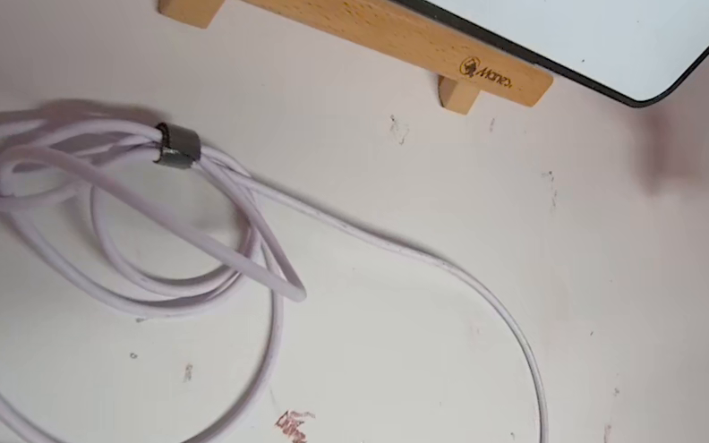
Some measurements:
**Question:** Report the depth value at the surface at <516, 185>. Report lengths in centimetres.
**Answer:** Roughly 37.8 cm.

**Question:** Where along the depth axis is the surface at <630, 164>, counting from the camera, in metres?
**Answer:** Approximately 0.467 m.

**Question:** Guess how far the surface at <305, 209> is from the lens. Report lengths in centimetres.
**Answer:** 27.5 cm or so.

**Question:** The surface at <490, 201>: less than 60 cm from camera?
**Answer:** yes

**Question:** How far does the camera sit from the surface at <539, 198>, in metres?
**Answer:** It's 0.389 m away.

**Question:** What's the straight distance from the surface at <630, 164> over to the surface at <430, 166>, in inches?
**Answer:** approx 8.8 in

